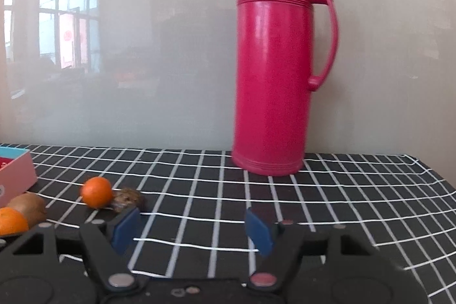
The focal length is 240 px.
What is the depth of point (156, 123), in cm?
50.6
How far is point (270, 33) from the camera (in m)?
0.315
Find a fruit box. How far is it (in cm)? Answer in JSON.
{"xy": [7, 176], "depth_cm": 28.2}
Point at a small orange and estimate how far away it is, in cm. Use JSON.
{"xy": [97, 194], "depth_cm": 28.5}
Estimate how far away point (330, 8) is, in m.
0.267
